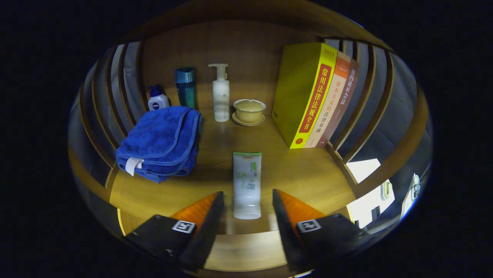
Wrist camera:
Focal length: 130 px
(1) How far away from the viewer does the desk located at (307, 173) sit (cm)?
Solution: 23.0 centimeters
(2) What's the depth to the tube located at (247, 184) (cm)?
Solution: 17.7 centimeters
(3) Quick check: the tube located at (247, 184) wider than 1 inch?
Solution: Yes
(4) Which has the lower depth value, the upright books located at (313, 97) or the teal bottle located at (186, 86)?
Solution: The upright books
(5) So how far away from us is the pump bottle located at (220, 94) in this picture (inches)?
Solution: 11.5 inches
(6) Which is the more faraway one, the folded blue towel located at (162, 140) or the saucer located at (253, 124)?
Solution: The saucer
